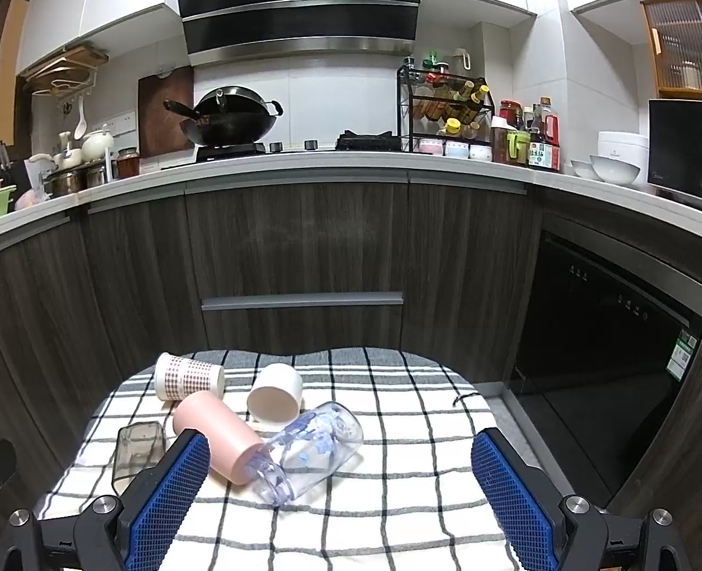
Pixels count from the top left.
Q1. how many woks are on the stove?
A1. there's one wok on the stove.

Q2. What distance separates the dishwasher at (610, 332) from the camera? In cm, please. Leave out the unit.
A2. 60.5

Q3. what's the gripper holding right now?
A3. nothing, it's empty

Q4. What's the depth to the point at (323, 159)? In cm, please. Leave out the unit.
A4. 82.1

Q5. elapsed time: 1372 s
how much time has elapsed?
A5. 1372 seconds have elapsed.

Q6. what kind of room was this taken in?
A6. it was taken in a kitchen.

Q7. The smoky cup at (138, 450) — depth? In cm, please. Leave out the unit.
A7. 28.9

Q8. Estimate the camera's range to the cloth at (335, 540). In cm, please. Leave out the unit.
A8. 26.0

